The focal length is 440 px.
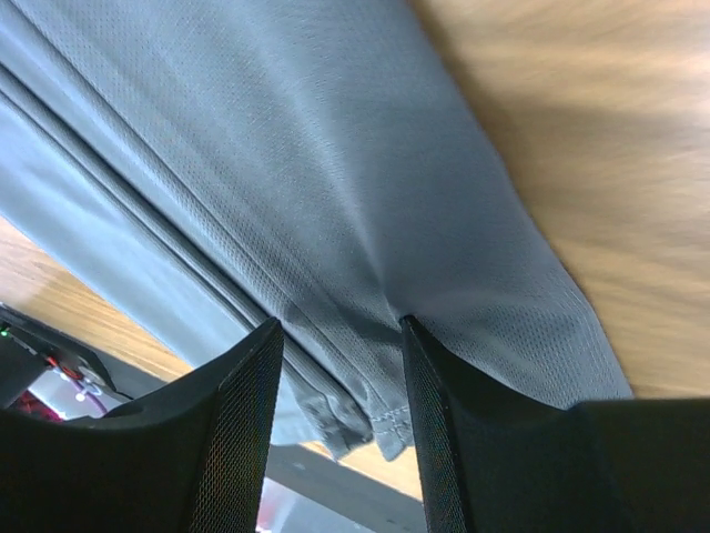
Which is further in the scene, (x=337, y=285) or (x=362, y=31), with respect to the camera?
(x=337, y=285)

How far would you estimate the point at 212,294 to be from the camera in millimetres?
179

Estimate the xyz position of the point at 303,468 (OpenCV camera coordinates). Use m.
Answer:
(-0.043, 0.157, 0.343)

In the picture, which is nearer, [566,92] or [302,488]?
[566,92]

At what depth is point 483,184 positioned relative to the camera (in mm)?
99

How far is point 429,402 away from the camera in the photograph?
0.306 ft

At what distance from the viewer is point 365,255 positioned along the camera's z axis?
0.128m

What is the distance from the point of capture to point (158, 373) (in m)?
0.338

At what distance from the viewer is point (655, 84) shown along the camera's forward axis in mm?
74

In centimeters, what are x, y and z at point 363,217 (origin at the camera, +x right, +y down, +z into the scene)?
(0.1, -1.4, 11.7)

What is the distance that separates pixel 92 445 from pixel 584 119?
0.093 meters

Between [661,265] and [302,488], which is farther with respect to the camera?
[302,488]

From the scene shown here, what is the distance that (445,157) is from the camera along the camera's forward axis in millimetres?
98

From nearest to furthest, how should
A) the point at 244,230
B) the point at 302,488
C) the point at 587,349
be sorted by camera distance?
the point at 587,349 → the point at 244,230 → the point at 302,488

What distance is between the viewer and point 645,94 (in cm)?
7.5

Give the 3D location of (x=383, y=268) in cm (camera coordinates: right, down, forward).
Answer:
(0.7, 0.0, 12.7)

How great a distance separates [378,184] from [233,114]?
45 mm

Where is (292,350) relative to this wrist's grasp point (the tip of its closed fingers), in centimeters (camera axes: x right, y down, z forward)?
(-2.0, 1.3, 2.7)

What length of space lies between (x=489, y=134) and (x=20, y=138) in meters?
0.183

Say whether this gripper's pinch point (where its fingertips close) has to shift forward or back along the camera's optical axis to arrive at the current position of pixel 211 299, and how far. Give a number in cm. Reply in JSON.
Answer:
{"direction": "forward", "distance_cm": 3.3}

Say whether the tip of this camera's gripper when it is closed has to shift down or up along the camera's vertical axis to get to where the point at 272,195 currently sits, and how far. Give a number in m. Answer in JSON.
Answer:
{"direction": "up", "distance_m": 0.041}

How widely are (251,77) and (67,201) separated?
135 millimetres

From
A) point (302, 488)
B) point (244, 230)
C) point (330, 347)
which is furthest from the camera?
point (302, 488)

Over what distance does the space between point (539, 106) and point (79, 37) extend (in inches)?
4.96

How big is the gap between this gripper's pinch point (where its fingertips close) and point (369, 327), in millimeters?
10

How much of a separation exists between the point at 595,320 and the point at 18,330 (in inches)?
19.17

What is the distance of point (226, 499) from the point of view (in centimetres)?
8.6
